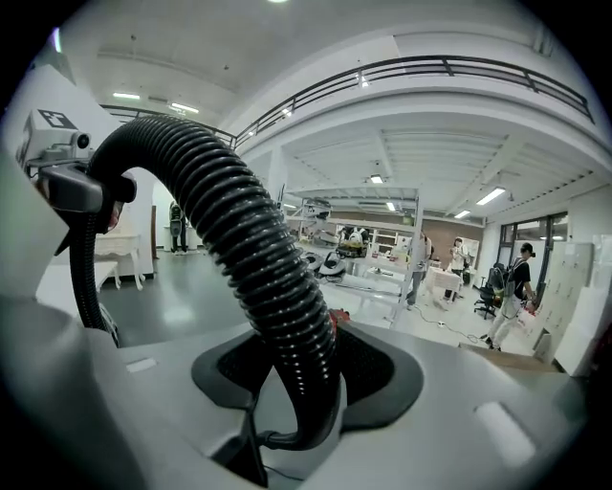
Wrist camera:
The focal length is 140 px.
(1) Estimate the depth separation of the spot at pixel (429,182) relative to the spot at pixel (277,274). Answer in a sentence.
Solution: The spot at pixel (429,182) is more remote from the camera than the spot at pixel (277,274) by 2.687 m.
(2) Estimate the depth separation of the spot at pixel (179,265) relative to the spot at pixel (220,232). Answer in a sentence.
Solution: The spot at pixel (179,265) is more remote from the camera than the spot at pixel (220,232) by 2.512 m.
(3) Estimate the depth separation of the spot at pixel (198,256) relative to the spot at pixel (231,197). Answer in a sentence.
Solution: The spot at pixel (198,256) is more remote from the camera than the spot at pixel (231,197) by 3.402 m.
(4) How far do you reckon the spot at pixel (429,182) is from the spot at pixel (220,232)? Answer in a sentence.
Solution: A string stretched from the spot at pixel (429,182) to the spot at pixel (220,232) would measure 4.400 m.
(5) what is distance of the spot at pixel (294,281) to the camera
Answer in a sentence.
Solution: The spot at pixel (294,281) has a depth from the camera of 0.069 m.
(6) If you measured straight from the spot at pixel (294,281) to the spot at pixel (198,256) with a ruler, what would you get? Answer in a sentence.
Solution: The 3D distance between the spot at pixel (294,281) and the spot at pixel (198,256) comes to 4.519 m.
